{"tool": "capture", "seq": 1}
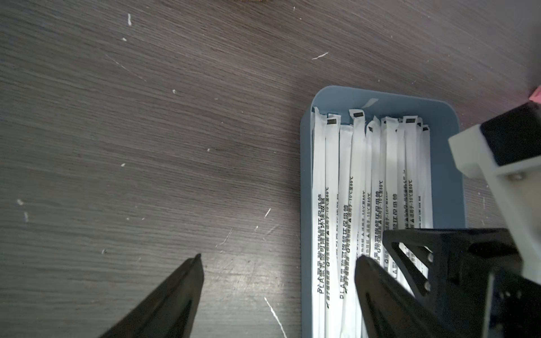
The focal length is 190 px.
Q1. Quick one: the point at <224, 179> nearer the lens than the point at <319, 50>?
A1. Yes.

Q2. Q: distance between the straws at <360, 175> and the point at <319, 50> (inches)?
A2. 5.6 inches.

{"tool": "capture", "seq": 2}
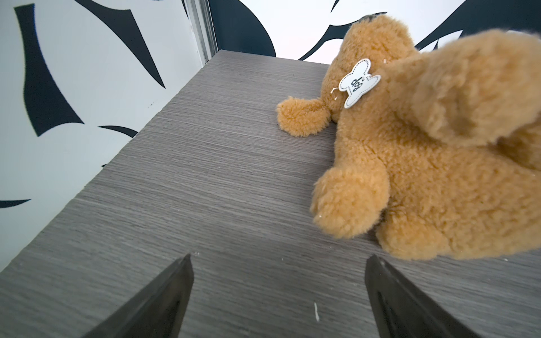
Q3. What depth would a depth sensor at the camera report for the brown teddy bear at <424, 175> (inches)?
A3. 5.1 inches.

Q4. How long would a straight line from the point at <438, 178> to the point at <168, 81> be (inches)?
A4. 15.7 inches.

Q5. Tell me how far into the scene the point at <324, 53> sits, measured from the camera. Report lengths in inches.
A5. 16.3 inches.

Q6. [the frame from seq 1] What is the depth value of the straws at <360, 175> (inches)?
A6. 8.2 inches.

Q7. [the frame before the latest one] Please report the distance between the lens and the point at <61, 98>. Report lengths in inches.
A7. 5.9 inches.

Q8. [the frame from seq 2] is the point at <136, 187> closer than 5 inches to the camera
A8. No.

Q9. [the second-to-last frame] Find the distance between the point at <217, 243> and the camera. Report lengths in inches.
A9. 6.9 inches.

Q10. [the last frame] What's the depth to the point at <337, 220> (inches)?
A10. 4.9 inches.

